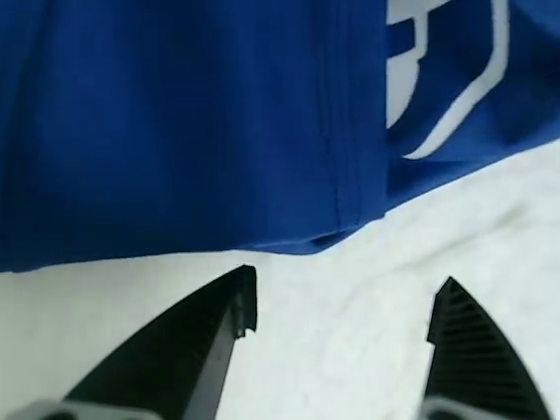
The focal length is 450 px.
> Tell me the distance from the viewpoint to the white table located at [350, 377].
I'd say 0.177 m.
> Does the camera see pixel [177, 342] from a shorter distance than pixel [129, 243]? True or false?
true
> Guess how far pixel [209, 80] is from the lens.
Roughly 0.147 m.
